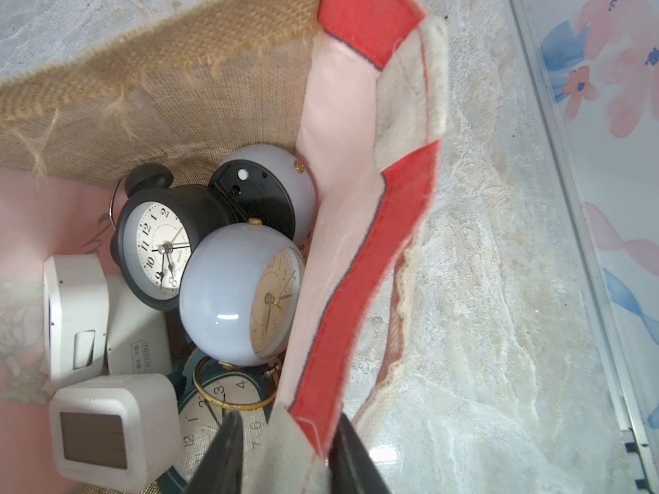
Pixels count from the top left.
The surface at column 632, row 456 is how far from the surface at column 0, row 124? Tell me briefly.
Somewhere around 0.519 metres.
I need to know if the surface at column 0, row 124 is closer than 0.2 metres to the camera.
yes
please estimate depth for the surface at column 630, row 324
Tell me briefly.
Roughly 0.354 metres.
